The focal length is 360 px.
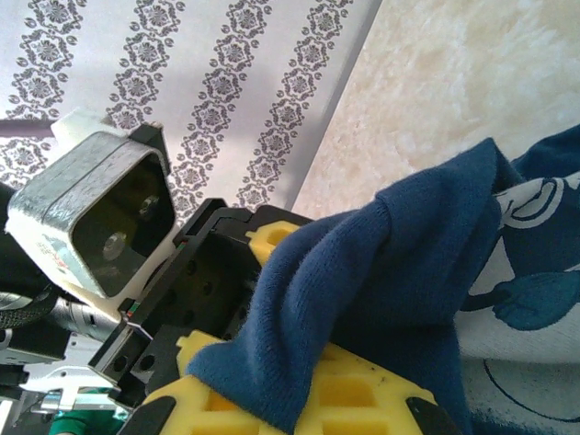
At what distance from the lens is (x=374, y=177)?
0.499 m

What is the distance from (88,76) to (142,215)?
0.584 m

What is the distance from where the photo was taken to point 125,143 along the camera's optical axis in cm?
11.9

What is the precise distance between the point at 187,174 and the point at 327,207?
0.933ft

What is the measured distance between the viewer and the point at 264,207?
0.177 m

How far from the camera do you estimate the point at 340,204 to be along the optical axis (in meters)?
0.561

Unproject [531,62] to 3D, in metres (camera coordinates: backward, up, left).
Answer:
(-0.325, 0.140, -0.219)

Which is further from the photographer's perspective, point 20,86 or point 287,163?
point 287,163

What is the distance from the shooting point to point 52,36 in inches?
21.98

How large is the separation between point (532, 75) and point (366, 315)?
33.4 centimetres

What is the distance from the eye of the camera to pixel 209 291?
0.168m

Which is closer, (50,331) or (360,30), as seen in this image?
(50,331)

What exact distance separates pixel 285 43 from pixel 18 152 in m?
0.495

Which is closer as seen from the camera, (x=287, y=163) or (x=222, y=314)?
(x=222, y=314)

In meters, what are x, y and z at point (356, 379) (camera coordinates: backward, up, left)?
(-0.070, -0.032, -0.013)

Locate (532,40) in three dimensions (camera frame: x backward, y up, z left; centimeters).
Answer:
(-33.1, 16.3, -22.4)

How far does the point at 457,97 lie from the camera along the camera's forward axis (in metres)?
0.397

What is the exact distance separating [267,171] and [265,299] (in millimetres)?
673

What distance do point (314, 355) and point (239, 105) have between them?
0.659 metres

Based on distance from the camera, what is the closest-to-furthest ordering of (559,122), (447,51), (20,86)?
(559,122), (447,51), (20,86)

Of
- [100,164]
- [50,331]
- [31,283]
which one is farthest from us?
[50,331]

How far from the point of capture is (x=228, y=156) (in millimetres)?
704

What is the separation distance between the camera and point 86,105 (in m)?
0.604
